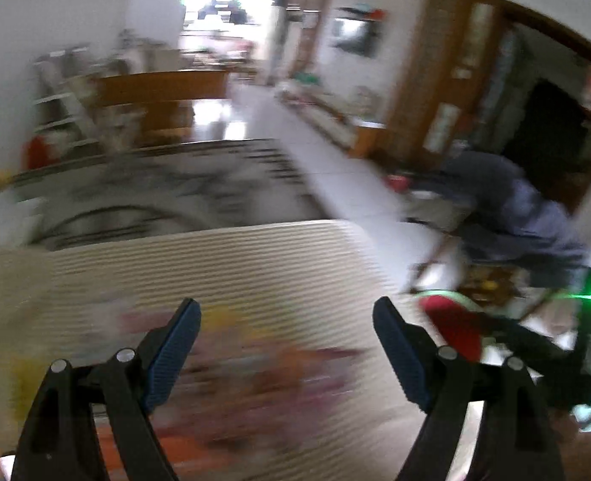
(1) distance camera the spot at pixel (370, 28)
[A] 7.0m
[B] 2.2m
[C] 3.9m
Solution: B
(2) Please tell me the depth of the spot at pixel (69, 263) as seen from the camera.
[A] 0.2m
[B] 0.5m
[C] 0.3m
Solution: C
(3) How much farther than the spot at pixel (302, 272) is the spot at pixel (291, 106) from the camera?
[A] 1.4m
[B] 0.6m
[C] 2.9m
[D] 0.3m
Solution: C
(4) Okay, the spot at pixel (172, 65) versus the spot at pixel (290, 229): which one's closer to the camera?
[A] the spot at pixel (290, 229)
[B] the spot at pixel (172, 65)
Solution: A
(5) Find the depth of the spot at pixel (356, 149).
[A] 2.5m
[B] 1.3m
Solution: A
